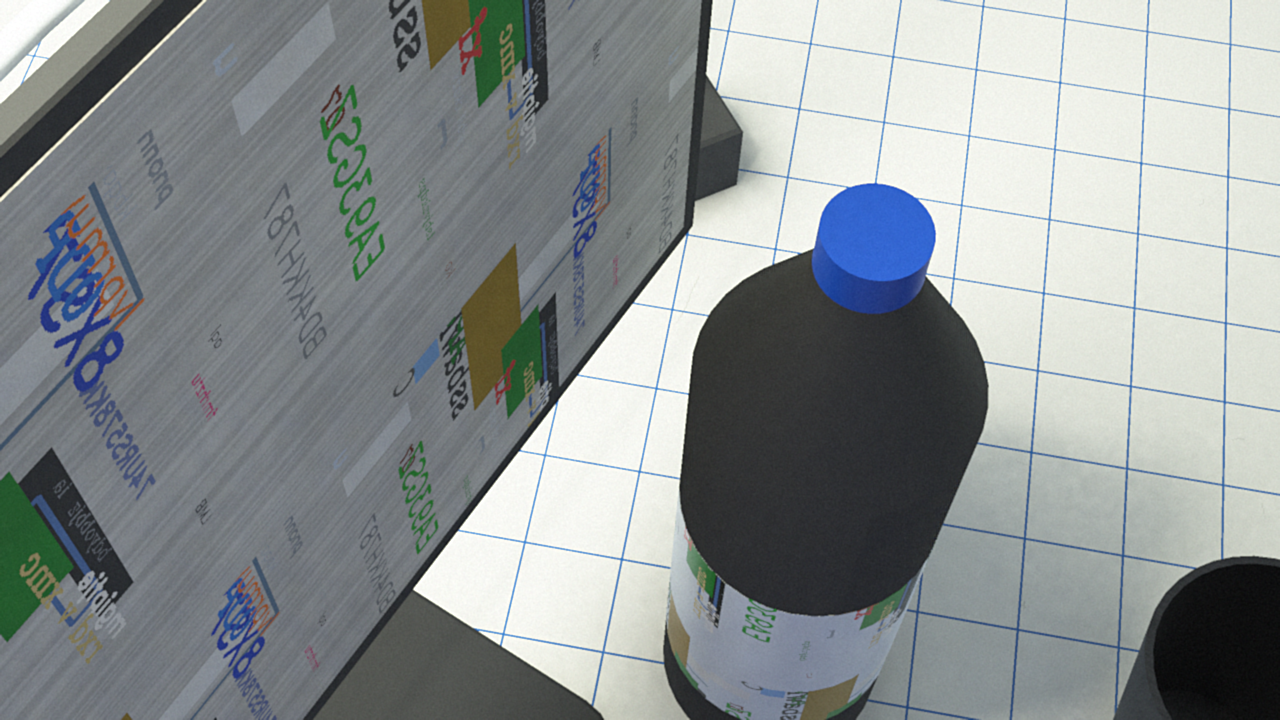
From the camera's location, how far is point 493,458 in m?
0.615

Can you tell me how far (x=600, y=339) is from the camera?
65.8cm

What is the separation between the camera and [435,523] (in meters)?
0.595

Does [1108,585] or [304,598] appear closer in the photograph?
[304,598]

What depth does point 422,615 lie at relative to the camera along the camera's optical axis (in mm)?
706

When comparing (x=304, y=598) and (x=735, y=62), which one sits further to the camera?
(x=735, y=62)

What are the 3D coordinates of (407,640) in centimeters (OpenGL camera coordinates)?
(-9.4, -11.3, -70.0)

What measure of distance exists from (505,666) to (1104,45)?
44.1 centimetres

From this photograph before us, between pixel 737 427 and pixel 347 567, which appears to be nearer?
pixel 737 427

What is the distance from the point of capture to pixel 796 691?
2.033ft

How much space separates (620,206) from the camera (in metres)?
0.597

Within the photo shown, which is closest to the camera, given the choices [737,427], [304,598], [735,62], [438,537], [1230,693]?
[737,427]

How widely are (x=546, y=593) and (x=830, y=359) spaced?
0.292 metres

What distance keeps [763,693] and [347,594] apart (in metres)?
0.162

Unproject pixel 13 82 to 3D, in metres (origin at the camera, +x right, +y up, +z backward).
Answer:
(-0.307, 0.136, -0.847)

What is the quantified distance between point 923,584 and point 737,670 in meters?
0.142

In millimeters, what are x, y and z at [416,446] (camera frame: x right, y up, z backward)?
(-70, -27, -540)

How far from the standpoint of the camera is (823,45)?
0.870 metres

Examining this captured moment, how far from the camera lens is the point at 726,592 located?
0.565 m

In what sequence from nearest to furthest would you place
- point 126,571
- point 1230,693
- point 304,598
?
point 126,571
point 304,598
point 1230,693

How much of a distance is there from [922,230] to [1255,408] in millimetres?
393

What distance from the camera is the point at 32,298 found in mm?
322

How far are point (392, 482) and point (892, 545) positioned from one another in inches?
6.09
